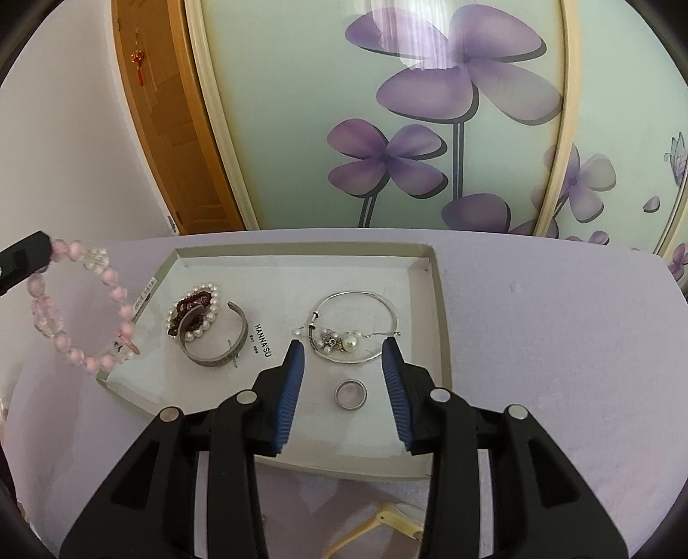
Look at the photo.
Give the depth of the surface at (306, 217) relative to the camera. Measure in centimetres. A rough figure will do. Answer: 71 cm
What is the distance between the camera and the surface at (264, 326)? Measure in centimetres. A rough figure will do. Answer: 22 cm
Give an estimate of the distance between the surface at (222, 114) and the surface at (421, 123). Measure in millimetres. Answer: 457 mm
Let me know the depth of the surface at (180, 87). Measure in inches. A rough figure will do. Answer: 33 in
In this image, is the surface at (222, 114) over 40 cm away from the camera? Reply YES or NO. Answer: YES
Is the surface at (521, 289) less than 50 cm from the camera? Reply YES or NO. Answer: YES
